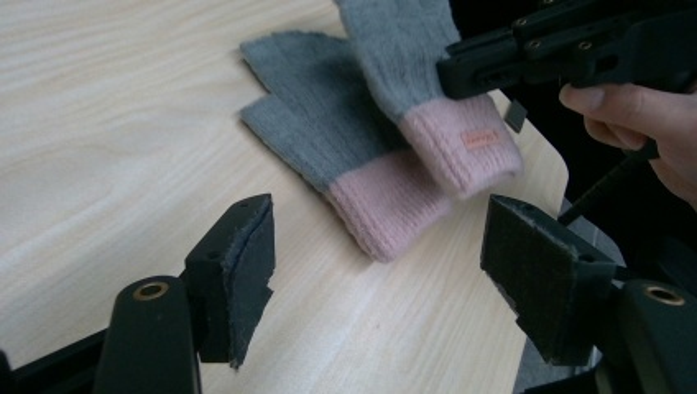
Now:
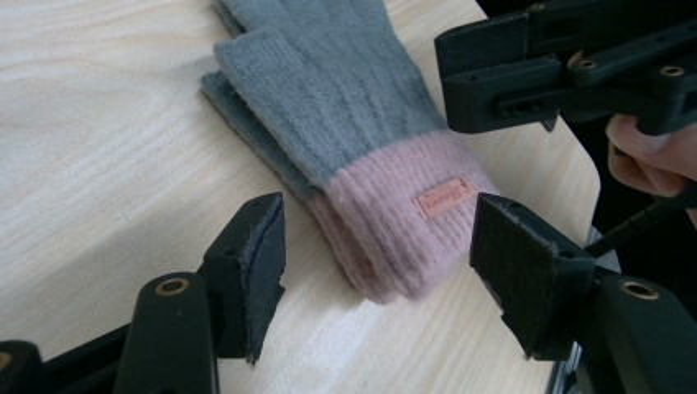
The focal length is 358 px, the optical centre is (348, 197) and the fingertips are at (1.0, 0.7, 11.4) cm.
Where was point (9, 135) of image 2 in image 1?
[124, 160]
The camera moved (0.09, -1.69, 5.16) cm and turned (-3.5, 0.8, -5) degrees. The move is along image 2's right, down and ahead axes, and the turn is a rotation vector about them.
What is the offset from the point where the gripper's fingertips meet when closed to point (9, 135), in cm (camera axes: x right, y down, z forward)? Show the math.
In image 1: (124, 160)
Lens distortion: small
Corrected for the turn = (124, 160) rotated by (3.5, -0.8, 5) degrees = (120, 117)
Parallax in x = 120 - 9 = 111 px
Pixels from centre = 120 - 348 = -228 px
Depth = (focal length * move right - pixels from centre * move ahead) / parallax = (358 * 0.09 - (-228) * 5.16) / 111 = (32.22 - (-1176.48)) / 111 = 1208.7 / 111 = 10.9 cm
Right of the camera = (x - centre x) * depth / focal length = (9 - 348) * 10.9 / 358 = -10.3 cm
Down from the camera = (y - centre y) * depth / focal length = (135 - 197) * 10.9 / 358 = -1.9 cm
Offset = (right, down, depth) - fingertips = (-10.3, -1.9, 10.9) - (1.0, 0.7, 11.4) = (-11.3, -2.6, -0.5) cm
Would the fingertips close on that exact spot? no
